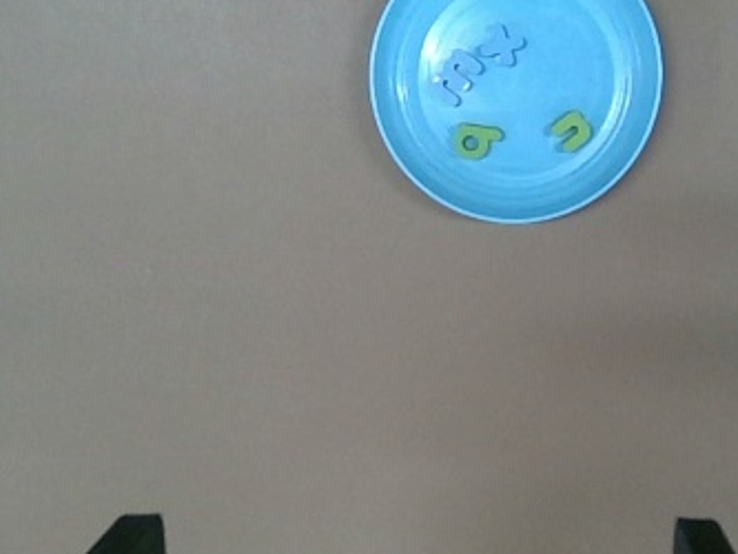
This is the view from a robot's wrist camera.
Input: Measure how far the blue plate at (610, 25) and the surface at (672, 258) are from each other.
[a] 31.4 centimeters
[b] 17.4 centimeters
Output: b
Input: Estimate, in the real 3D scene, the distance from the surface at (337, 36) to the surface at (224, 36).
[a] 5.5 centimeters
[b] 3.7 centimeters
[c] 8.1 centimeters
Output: c
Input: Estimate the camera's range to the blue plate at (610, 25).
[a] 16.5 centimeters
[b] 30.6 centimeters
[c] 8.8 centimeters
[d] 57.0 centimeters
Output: d
